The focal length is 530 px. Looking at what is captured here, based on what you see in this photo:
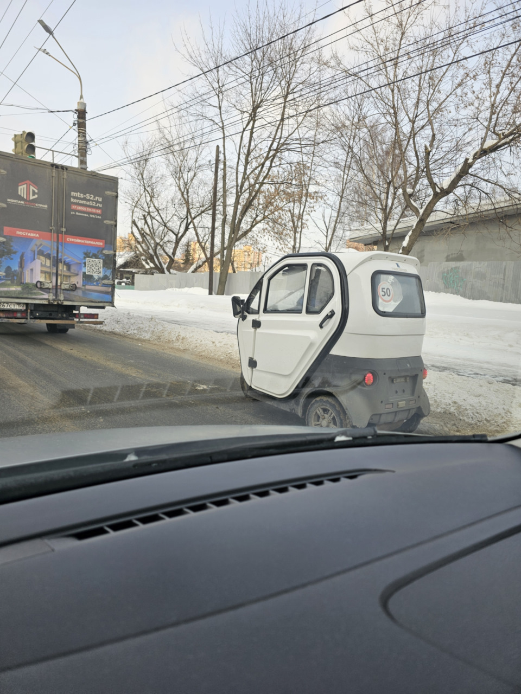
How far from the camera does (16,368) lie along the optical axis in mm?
8047

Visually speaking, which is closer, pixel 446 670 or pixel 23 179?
pixel 446 670

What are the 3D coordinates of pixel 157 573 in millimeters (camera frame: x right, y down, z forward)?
(-260, 570, 1338)

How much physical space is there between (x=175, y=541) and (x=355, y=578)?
0.50m

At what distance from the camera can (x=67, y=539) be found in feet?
4.69

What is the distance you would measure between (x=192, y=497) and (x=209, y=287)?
105 ft

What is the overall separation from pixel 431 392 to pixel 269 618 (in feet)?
24.4

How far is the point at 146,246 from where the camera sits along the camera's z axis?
51.7m

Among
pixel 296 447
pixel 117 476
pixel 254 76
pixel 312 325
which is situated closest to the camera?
pixel 117 476

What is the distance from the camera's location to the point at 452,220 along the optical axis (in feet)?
73.0

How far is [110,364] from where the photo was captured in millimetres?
8945

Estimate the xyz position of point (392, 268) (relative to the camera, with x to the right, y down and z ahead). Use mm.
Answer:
(1327, -791, 5359)

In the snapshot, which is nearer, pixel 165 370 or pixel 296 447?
pixel 296 447

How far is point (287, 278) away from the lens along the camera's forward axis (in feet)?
19.2

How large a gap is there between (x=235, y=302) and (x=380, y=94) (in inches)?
639

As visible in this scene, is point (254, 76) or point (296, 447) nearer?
point (296, 447)

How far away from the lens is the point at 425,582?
1.43m

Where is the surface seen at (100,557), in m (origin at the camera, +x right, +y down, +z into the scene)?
(-0.41, 0.54, 1.37)

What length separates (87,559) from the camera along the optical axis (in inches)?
53.5

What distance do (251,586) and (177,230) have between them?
48604 millimetres

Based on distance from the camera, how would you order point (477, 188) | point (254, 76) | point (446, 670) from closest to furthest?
point (446, 670), point (477, 188), point (254, 76)

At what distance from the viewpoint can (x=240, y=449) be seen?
7.37ft

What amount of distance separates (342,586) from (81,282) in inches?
492
